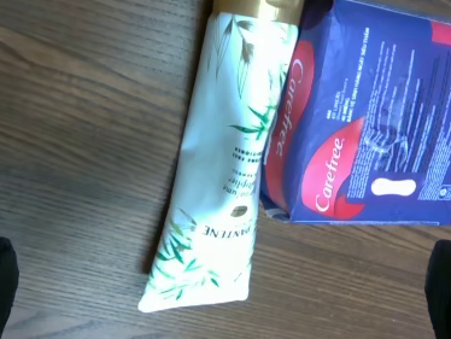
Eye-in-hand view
How far are you from the tube at [203, 262]? Measure from the fingertips.
A. 12in B. 58in C. 6in D. 26in
-> C
How much distance separates the camera from the box at [368, 157]?
A. 1in B. 4in C. 8in D. 2in
-> C
Does the end effector need a leftward or rightward shift to align with the box at [368, 157]?
A. right B. left
-> A
